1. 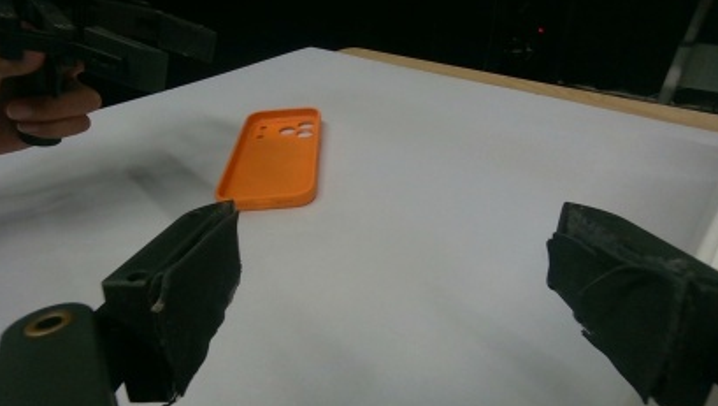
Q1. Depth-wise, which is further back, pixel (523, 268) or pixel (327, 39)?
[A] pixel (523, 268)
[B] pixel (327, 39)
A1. [B]

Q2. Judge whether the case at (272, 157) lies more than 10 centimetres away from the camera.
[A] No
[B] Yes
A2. [B]

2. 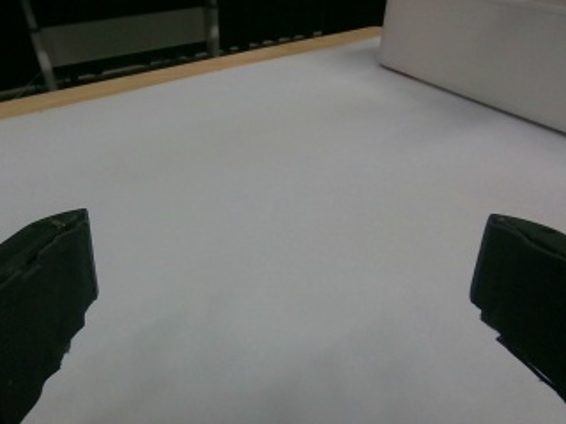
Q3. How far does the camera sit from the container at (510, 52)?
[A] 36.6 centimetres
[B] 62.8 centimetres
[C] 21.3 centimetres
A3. [A]

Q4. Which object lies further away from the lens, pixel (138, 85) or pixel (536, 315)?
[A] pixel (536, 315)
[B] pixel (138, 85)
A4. [B]

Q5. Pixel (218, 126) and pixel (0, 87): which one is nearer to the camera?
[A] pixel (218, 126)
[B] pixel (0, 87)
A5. [A]

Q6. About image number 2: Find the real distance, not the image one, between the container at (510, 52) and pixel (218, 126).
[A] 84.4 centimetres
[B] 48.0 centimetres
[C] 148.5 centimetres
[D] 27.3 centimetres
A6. [D]

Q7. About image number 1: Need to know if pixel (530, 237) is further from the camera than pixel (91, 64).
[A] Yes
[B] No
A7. [A]

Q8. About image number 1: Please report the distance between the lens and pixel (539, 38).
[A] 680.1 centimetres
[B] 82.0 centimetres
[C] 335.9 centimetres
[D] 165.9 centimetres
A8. [D]

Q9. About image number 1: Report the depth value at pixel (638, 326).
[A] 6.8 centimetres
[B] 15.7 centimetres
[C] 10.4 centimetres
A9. [A]

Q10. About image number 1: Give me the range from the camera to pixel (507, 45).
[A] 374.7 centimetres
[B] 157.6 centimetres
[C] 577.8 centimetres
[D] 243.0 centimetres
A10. [B]

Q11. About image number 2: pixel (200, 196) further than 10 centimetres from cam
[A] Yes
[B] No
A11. [A]

